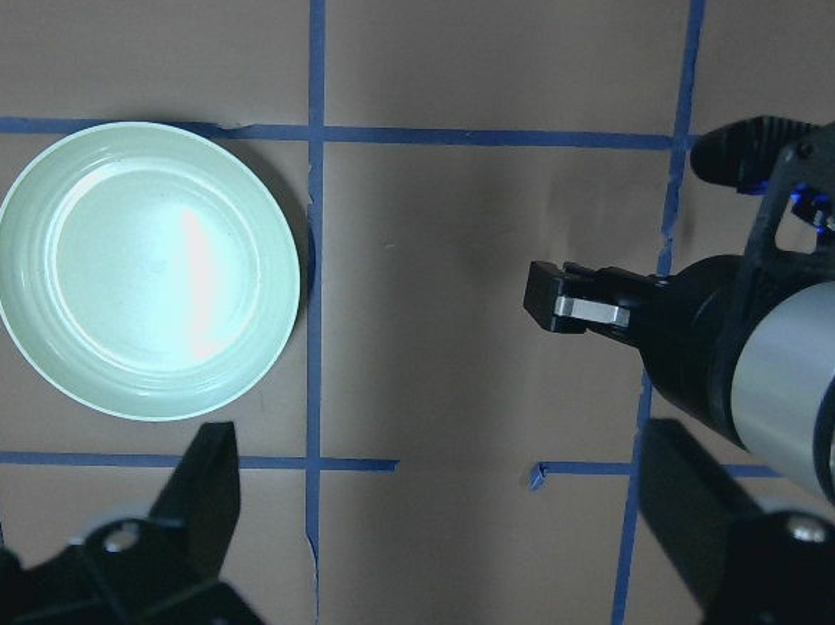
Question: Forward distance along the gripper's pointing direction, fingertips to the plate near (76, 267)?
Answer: 11.1 in.

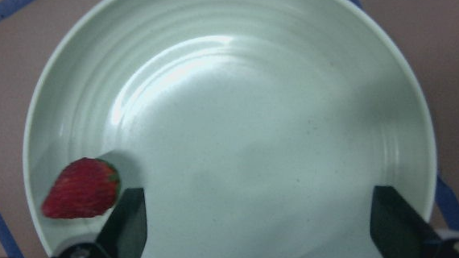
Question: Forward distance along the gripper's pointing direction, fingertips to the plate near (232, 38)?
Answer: 1.8 in.

